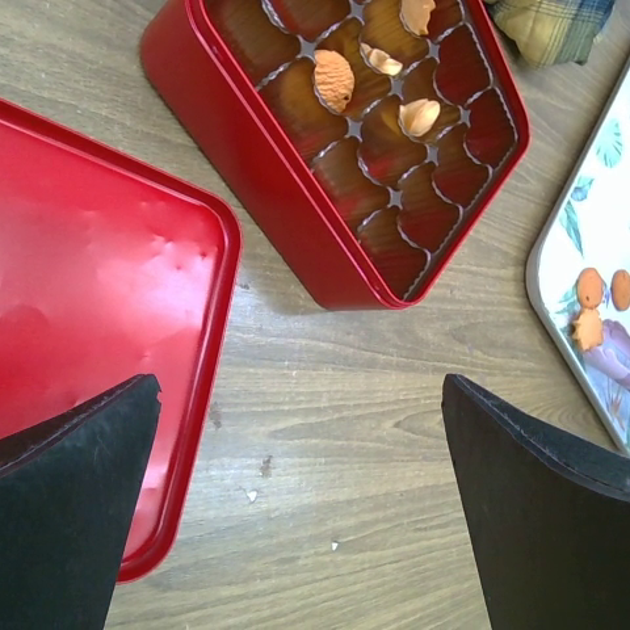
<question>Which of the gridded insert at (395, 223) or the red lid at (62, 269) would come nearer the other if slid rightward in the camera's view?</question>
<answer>the red lid</answer>
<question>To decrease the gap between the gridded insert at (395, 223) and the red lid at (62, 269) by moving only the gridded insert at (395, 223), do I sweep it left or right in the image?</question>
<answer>left</answer>
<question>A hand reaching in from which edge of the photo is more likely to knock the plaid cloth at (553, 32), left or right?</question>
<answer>right</answer>
